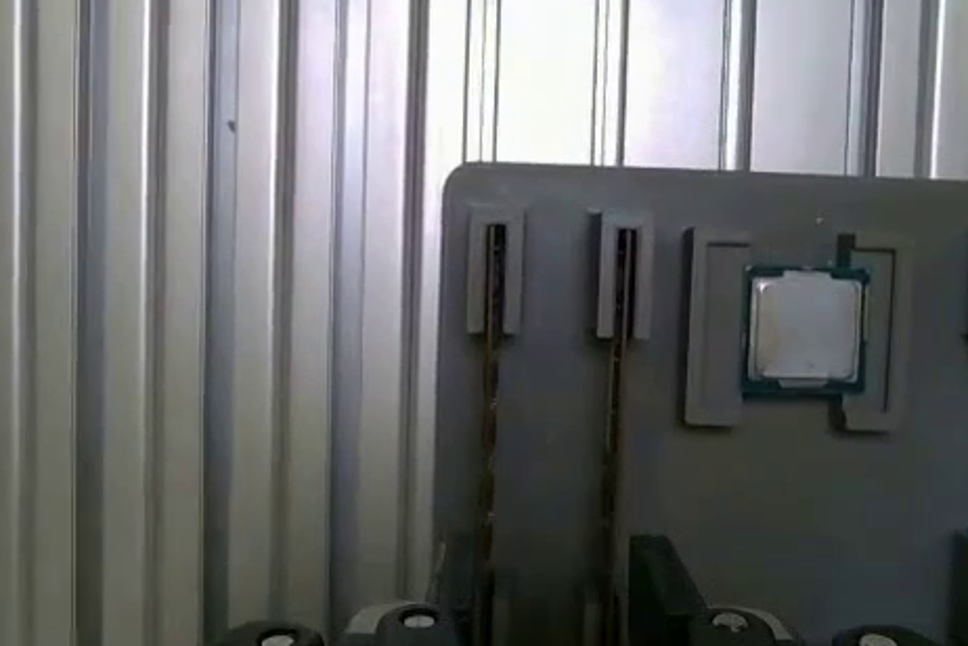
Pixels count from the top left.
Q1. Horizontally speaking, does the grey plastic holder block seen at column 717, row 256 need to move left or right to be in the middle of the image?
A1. Left

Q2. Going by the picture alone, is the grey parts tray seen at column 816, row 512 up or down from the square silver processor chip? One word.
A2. Down

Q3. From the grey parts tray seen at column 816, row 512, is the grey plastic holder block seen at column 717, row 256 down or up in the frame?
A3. Up

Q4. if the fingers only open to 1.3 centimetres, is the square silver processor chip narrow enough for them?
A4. No

